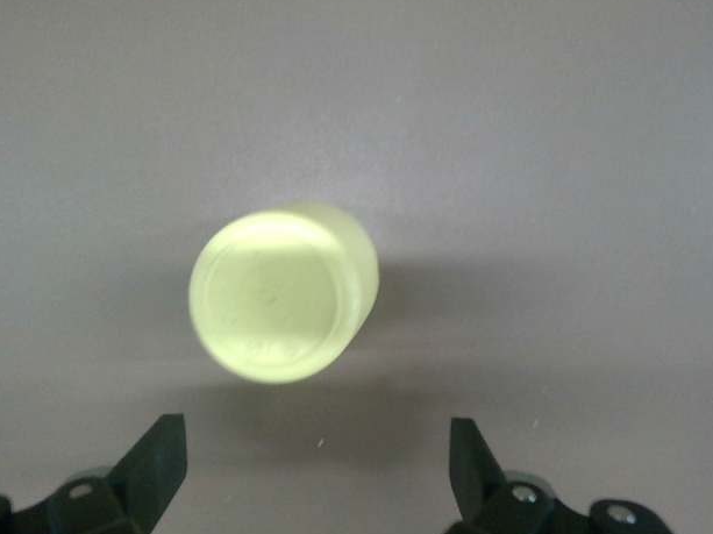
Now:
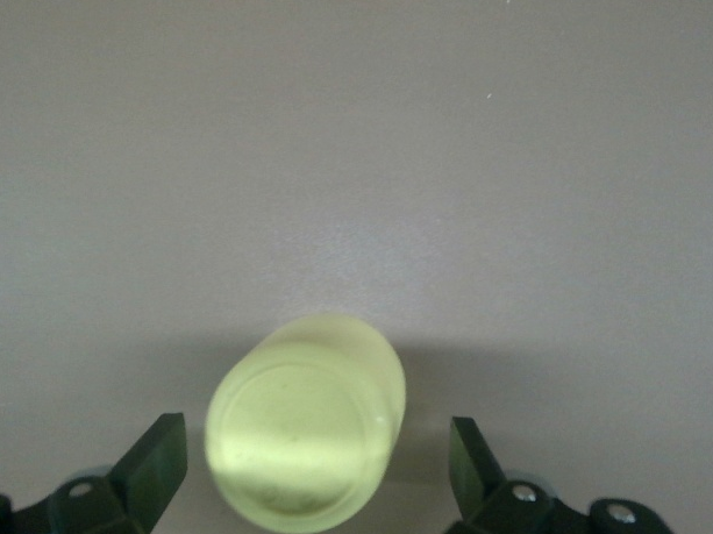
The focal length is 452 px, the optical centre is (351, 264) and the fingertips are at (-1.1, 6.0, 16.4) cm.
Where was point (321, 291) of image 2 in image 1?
[290, 180]
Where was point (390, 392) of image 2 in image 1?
[361, 265]
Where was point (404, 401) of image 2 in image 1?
[380, 284]
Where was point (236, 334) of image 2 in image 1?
[213, 229]
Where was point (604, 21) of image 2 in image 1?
out of view
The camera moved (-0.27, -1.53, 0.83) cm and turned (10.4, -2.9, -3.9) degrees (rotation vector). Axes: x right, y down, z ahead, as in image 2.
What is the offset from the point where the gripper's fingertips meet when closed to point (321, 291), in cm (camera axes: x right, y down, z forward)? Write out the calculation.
In image 1: (290, 180)
Lens distortion: small
Corrected for the turn = (290, 180) rotated by (-10.4, 2.9, 3.9) degrees = (317, 260)
Parallax in y = 260 - 291 = -31 px
Pixels from centre = 260 - 264 = -4 px
Depth = (focal length * move down - pixels from centre * move ahead) / parallax = (452 * (-1.53) - (-4) * 0.83) / (-31) = (-691.56 - (-3.32)) / (-31) = -688.24 / (-31) = 22.2 cm
Right of the camera = (x - centre x) * depth / focal length = (321 - 351) * 22.2 / 452 = -1.5 cm
Down from the camera = (y - centre y) * depth / focal length = (291 - 264) * 22.2 / 452 = 1.3 cm
From the fingertips = (right, down, depth) - fingertips = (-1.5, 1.3, 22.2) - (-1.1, 6.0, 16.4) = (-0.4, -4.7, 5.8) cm
Would the fingertips close on that exact spot? no
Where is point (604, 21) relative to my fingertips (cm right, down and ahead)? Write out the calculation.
In image 1: out of view, so can't triangulate
Depth by eye ~ 23.0 cm
Right of the camera ~ 13.0 cm
Down from the camera ~ -12.6 cm
From the fingertips = (right, down, depth) - fingertips = (13.0, -12.6, 23.0) - (-1.1, 6.0, 16.4) = (14.1, -18.6, 6.6) cm
Would the fingertips close on that exact spot? no
